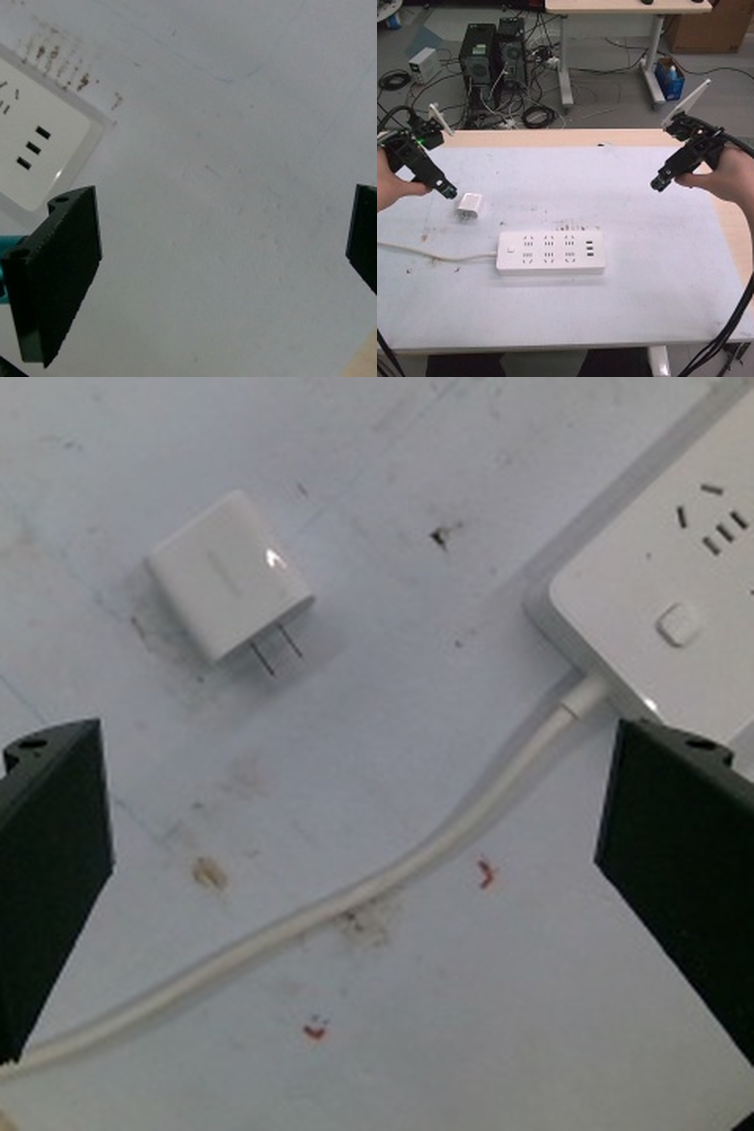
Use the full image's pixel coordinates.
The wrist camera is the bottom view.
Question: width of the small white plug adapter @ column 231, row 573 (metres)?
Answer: 0.044

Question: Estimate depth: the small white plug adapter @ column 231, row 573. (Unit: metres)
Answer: 0.253

